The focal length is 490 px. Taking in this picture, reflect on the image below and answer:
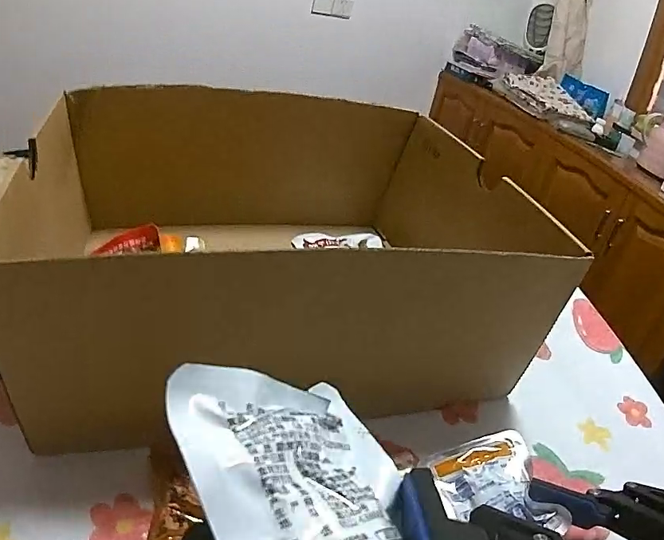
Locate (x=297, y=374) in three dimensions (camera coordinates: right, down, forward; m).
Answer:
(-0.017, 0.050, 0.230)

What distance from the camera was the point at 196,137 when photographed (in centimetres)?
37.5

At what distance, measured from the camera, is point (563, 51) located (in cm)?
175.1

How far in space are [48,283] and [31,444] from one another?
0.105 m

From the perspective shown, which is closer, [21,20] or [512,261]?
[512,261]

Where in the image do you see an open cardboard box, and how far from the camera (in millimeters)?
(263, 307), 196 millimeters

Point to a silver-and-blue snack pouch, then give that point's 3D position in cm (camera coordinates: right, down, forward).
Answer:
[311, 514], at (-0.4, 4.7, 8.7)

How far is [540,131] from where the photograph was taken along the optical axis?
161.1cm

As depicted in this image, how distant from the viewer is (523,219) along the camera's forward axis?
306 millimetres

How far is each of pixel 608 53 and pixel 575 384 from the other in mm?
1949

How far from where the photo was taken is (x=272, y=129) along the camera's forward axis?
1.293ft

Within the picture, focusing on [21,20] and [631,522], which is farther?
[21,20]

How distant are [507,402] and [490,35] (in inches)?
80.91

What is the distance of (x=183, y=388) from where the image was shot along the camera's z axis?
0.095m

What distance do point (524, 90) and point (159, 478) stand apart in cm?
186.0

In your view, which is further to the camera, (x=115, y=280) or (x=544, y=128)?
(x=544, y=128)

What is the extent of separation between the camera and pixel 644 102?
5.188ft

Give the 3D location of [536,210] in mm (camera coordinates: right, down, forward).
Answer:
(131, -42, 296)

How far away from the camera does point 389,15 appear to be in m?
1.933
